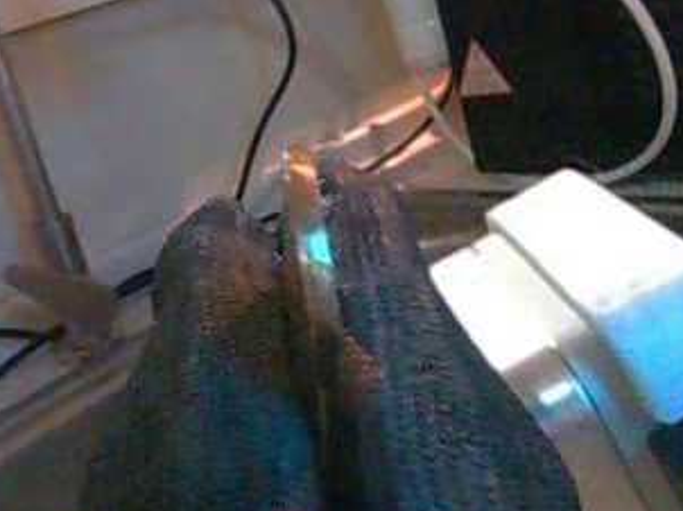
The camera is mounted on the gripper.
[request] What distance separates the thin shiny strip at (x=306, y=299) from the camera? Tell me briefly.
[reply] About 0.075 metres from the camera.
[request] Of the spot at pixel (x=245, y=455) and the spot at pixel (x=668, y=304), which is a longer way from the camera? Tell me briefly.
[reply] The spot at pixel (x=668, y=304).
[request] What's the distance to the spot at pixel (x=360, y=414) from the camera position? Tell me briefly.
[reply] Estimated at 0.066 metres.
[request] How distant is the spot at pixel (x=245, y=455) from the thin shiny strip at (x=306, y=299)? Tell me briefly.
[reply] ~0.016 metres
